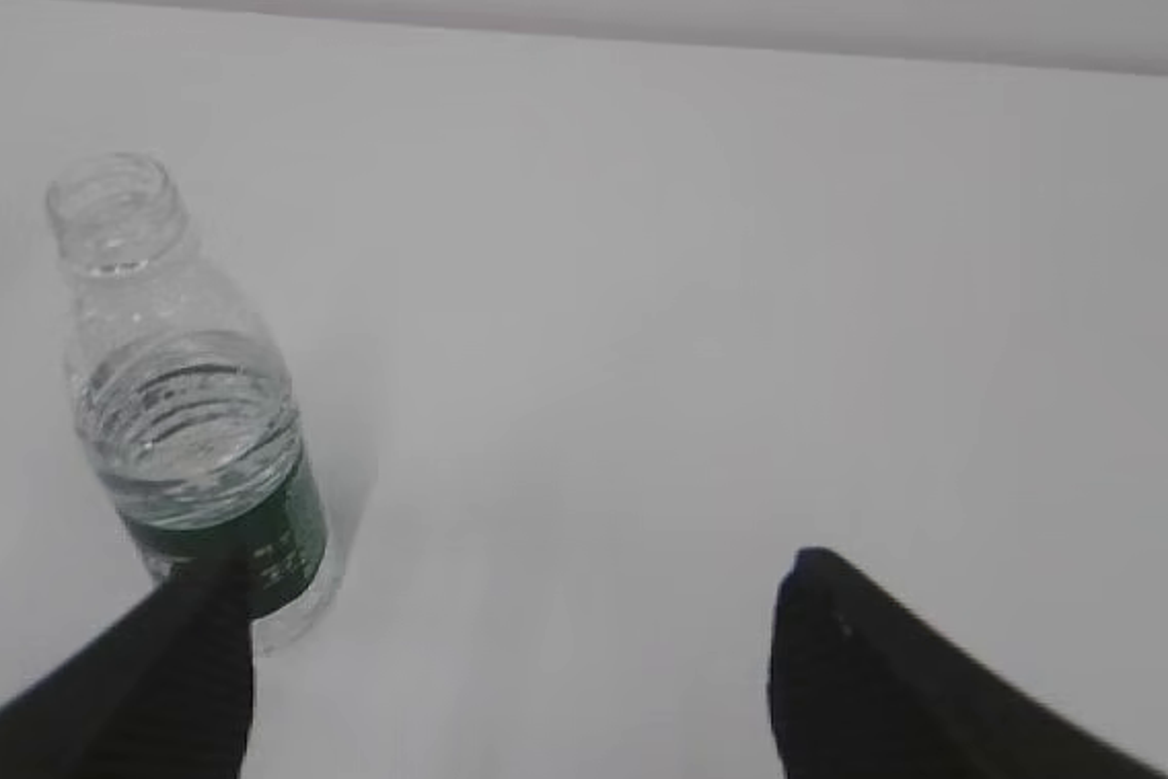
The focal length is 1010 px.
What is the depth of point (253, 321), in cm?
27.8
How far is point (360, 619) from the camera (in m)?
0.350
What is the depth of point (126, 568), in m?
0.366
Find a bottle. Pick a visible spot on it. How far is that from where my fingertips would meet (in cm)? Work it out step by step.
Where the fingertips would meet: at (505, 585), depth ~ 12.1 cm
Bottle: at (192, 434), depth ~ 27.0 cm
Ahead = object depth - fingertip depth = 27.0 - 12.1 = 14.9 cm
Right of the fingertips ~ -8.5 cm
Down from the fingertips ~ -0.9 cm
Straight-line distance = sqrt(ahead**2 + right**2 + down**2) = sqrt(14.9**2 + (-8.5)**2 + (-0.9)**2) = 17.2 cm
